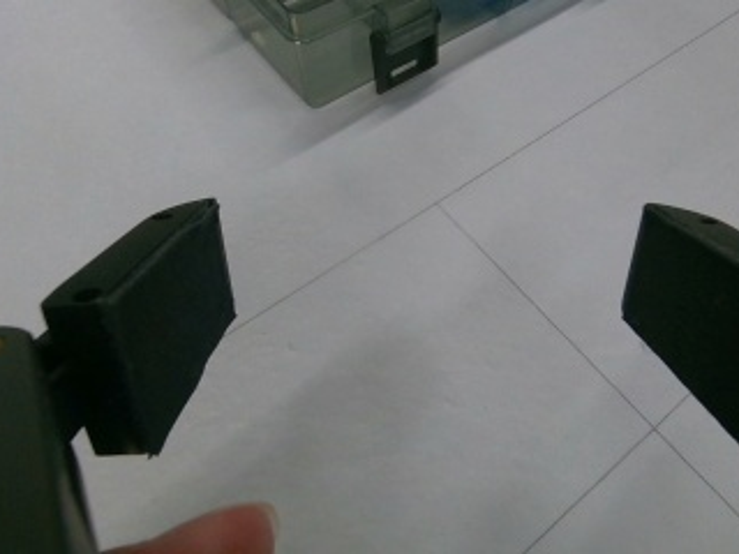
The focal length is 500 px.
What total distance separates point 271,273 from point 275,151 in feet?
0.167

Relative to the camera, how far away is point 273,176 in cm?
17.9

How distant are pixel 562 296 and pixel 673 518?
0.065 meters

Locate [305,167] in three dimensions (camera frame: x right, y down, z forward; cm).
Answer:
(-2.2, -3.9, 18.0)

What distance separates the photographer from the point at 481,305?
152 mm

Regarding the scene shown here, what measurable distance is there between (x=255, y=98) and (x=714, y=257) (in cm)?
17.0

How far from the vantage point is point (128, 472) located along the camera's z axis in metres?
0.134

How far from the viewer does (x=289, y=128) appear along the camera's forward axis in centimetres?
18.9

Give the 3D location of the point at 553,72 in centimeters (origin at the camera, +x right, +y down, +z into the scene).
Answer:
(7.4, -8.2, 19.8)

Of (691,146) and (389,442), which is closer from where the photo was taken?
(389,442)

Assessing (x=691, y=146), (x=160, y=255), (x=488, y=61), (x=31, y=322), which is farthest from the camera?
(x=488, y=61)

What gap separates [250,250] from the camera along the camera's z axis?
6.49 inches

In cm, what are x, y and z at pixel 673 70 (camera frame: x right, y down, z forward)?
(12.3, -8.3, 19.5)

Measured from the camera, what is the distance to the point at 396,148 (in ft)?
0.599

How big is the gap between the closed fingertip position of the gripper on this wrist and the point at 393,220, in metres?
0.062

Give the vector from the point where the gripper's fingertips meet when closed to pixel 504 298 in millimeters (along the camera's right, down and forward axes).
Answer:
(31, 11, 45)

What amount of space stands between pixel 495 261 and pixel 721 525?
91mm

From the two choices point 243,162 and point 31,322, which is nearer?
point 31,322

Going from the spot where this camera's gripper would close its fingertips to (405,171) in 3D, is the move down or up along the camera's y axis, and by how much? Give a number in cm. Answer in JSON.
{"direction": "up", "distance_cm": 3.3}

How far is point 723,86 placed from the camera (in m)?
0.189

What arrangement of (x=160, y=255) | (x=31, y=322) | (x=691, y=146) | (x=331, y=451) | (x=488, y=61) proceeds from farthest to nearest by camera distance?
(x=488, y=61)
(x=691, y=146)
(x=31, y=322)
(x=331, y=451)
(x=160, y=255)

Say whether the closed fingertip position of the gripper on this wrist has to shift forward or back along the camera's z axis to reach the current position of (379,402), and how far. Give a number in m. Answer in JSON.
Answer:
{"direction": "forward", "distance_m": 0.032}

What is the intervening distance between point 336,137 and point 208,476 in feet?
0.395

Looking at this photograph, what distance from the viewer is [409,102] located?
0.193 metres

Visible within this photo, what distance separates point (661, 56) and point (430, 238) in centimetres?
13.2

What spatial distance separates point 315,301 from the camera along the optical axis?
155mm

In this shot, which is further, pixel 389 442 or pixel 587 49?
pixel 587 49
